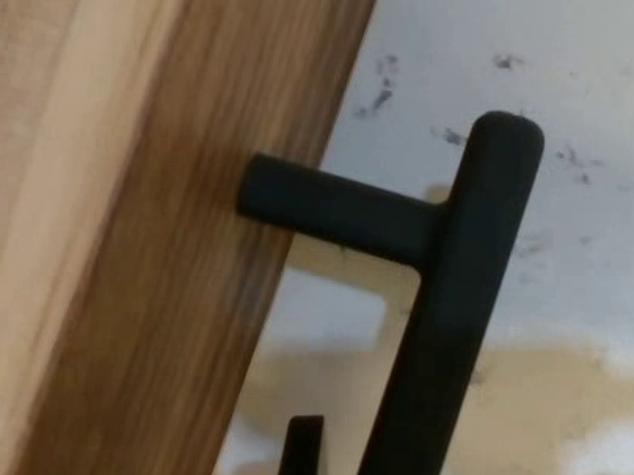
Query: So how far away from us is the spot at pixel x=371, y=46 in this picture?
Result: It's about 0.272 meters away.
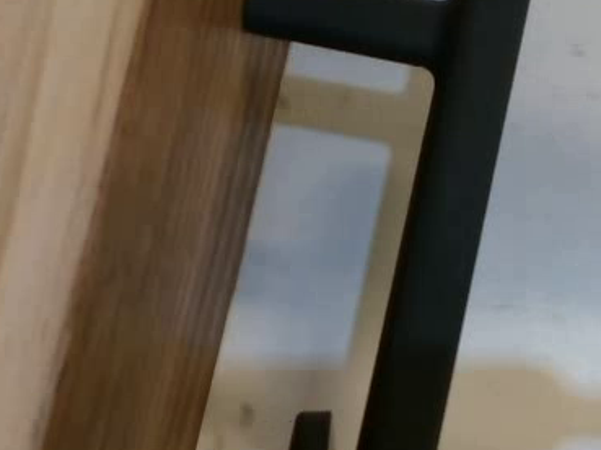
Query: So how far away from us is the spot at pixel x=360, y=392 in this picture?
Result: It's about 0.252 meters away.
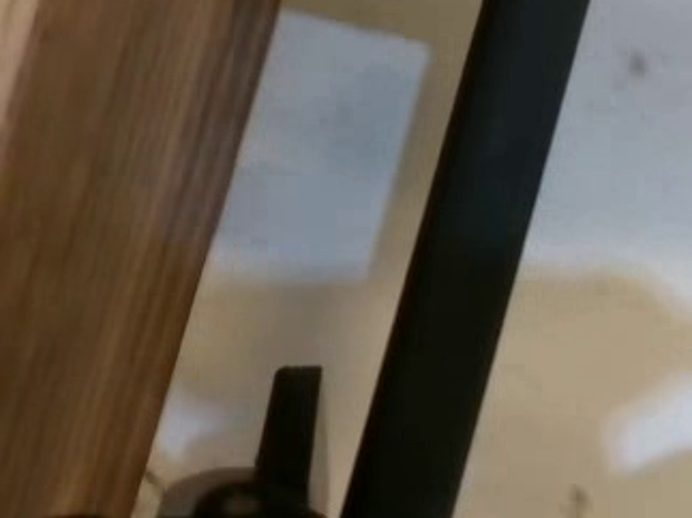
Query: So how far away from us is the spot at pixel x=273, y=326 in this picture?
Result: It's about 0.254 meters away.
